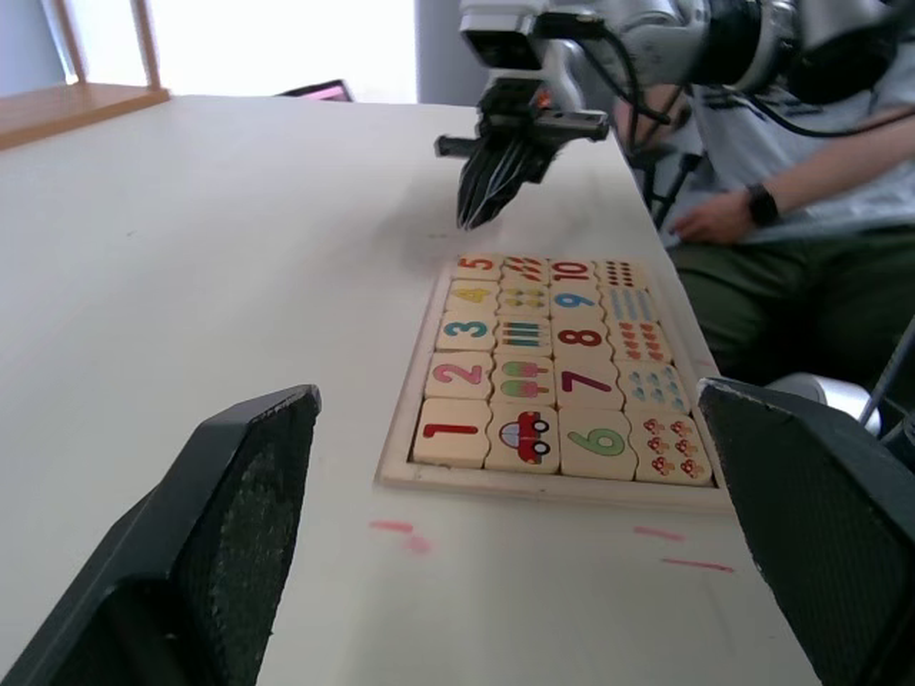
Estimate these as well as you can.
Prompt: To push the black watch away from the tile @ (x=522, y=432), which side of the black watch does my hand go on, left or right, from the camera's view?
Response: left

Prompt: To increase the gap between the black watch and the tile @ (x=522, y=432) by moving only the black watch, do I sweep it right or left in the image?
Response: right

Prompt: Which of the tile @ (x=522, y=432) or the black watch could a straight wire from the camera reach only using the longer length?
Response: the black watch

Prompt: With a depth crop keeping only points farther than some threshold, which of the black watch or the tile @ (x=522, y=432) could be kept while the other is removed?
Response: the black watch

